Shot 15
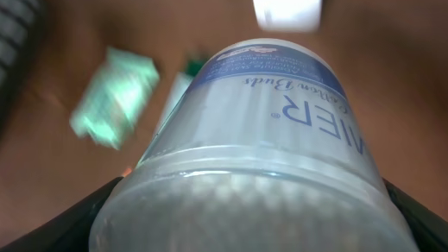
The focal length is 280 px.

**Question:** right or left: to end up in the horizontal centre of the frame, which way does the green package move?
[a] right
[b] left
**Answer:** a

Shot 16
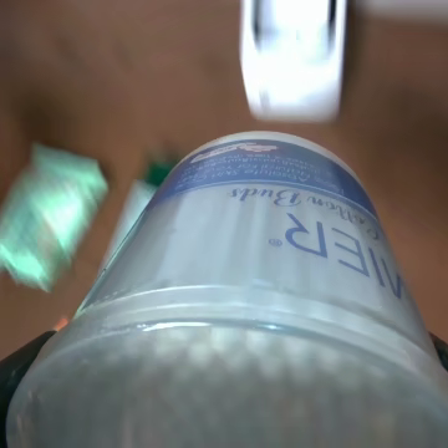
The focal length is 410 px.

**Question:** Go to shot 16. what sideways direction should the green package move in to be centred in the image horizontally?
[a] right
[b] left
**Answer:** a

